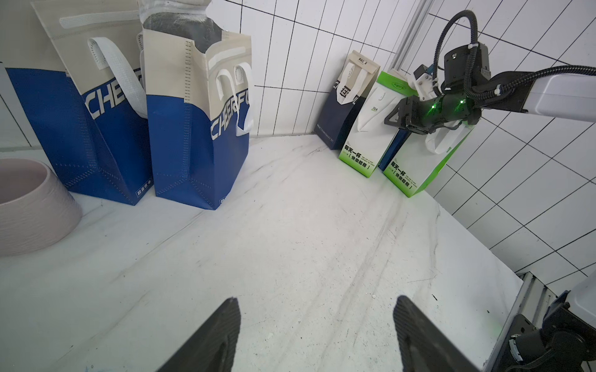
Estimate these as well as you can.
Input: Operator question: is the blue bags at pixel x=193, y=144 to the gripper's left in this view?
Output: yes
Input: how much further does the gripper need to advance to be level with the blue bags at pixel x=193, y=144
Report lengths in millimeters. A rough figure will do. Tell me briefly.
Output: 271 mm from the fingertips.
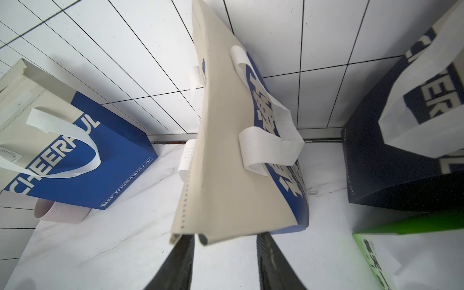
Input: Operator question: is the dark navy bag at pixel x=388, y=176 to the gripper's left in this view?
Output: no
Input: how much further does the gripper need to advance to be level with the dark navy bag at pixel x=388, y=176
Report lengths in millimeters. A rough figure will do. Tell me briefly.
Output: 69 mm from the fingertips.
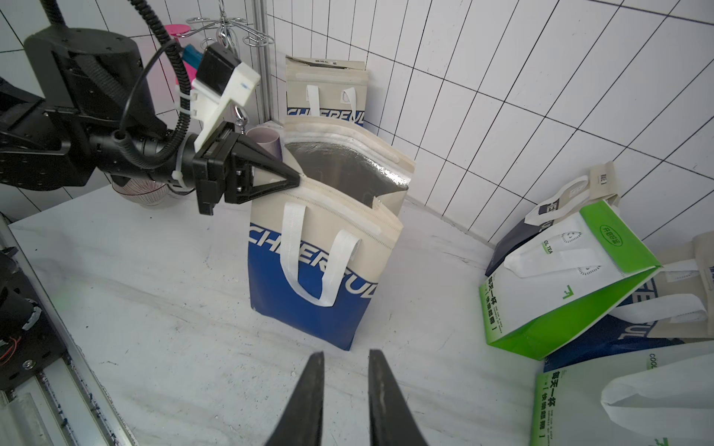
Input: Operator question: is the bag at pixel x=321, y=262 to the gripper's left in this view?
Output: yes
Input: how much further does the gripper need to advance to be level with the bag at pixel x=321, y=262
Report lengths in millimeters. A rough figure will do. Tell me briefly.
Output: 208 mm from the fingertips.
